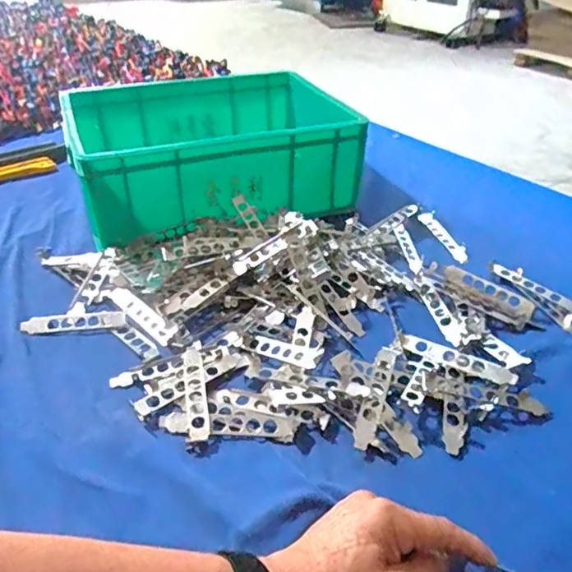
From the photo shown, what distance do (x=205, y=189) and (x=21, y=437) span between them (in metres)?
0.394

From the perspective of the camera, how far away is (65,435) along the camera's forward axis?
1.589ft

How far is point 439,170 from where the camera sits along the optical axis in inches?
39.60

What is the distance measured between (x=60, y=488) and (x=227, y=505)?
14.2 centimetres

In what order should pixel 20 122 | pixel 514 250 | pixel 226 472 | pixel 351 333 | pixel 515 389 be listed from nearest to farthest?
pixel 226 472 < pixel 515 389 < pixel 351 333 < pixel 514 250 < pixel 20 122

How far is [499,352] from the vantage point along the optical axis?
0.556 meters

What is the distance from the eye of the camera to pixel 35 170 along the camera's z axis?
0.973 metres

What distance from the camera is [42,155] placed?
0.986m

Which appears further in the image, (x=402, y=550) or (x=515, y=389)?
(x=515, y=389)

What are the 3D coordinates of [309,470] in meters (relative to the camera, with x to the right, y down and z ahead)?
(0.019, 0.153, 0.445)

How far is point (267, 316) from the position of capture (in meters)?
0.608

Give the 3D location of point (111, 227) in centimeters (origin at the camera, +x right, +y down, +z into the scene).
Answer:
(-24.2, -8.2, 74.3)

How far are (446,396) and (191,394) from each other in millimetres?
242

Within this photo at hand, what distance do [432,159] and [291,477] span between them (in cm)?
80.1

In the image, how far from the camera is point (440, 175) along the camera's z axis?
38.83 inches

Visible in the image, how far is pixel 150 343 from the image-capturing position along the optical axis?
58.2cm

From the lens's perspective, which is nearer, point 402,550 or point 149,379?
point 402,550

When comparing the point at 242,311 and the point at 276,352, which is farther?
the point at 242,311

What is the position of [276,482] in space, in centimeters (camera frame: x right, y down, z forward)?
(-0.8, 15.8, 43.3)

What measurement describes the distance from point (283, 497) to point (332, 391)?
11.9 centimetres

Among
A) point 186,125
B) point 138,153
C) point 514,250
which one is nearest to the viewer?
point 138,153

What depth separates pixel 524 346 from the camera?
58.0 cm

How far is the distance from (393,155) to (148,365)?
0.717 meters
